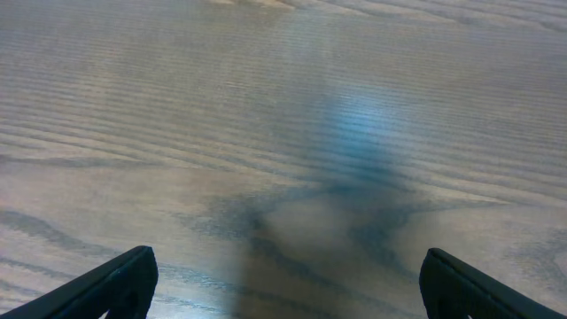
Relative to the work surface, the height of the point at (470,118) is 0.0 inches.
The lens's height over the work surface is 7.8 inches.
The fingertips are 3.9 inches off the work surface.
